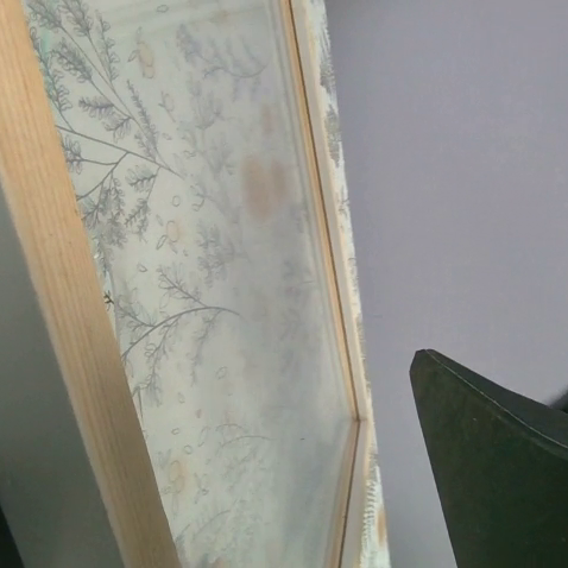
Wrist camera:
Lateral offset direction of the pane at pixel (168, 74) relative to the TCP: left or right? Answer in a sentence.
That's left.
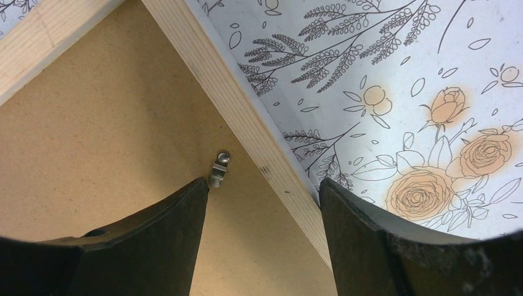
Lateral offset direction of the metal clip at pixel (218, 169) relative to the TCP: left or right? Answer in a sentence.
That's left.
